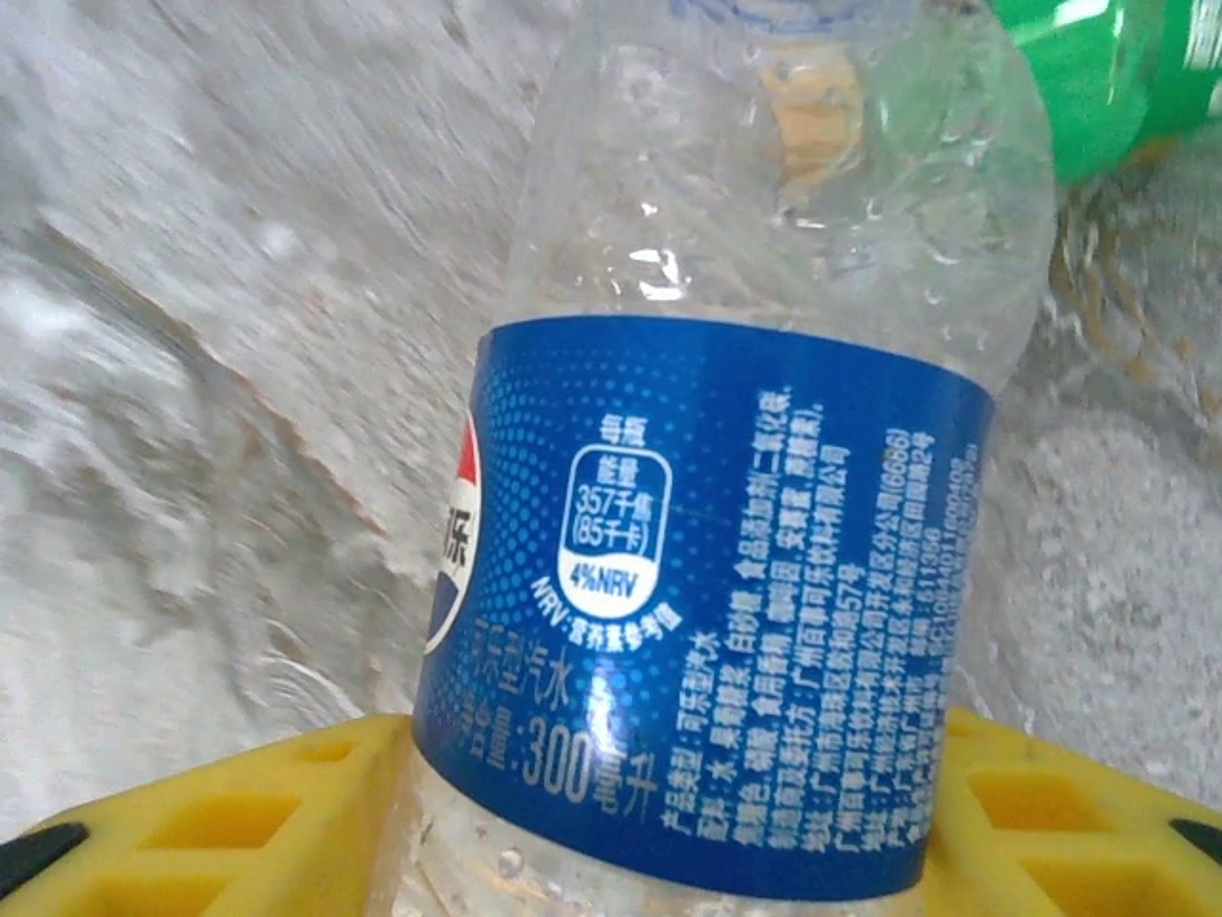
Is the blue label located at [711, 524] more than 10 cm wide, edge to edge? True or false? false
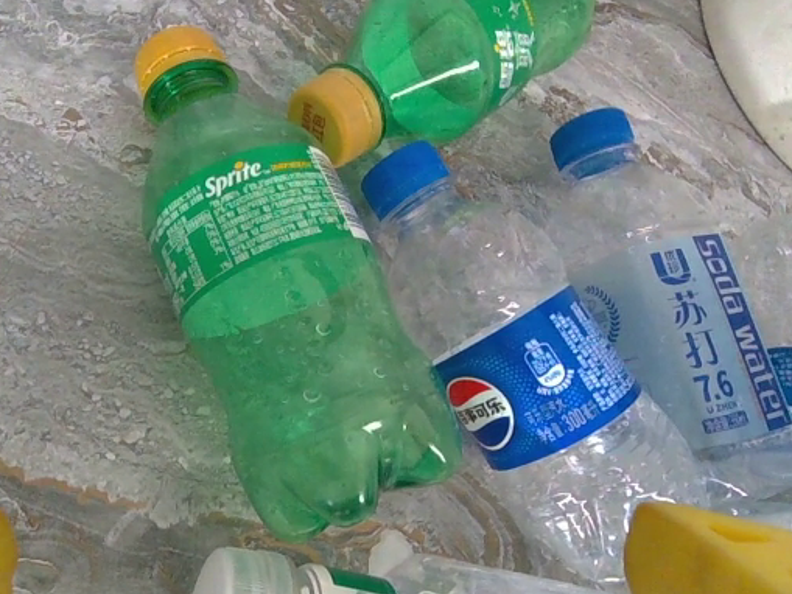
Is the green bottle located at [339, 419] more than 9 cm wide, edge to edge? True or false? false
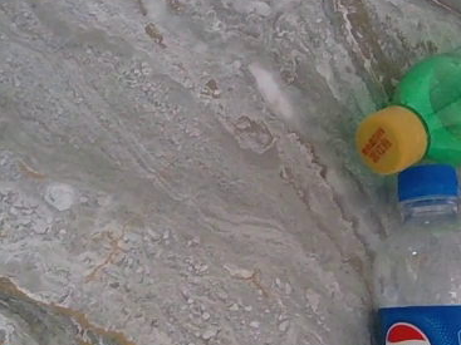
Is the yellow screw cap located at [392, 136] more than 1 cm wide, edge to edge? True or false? true
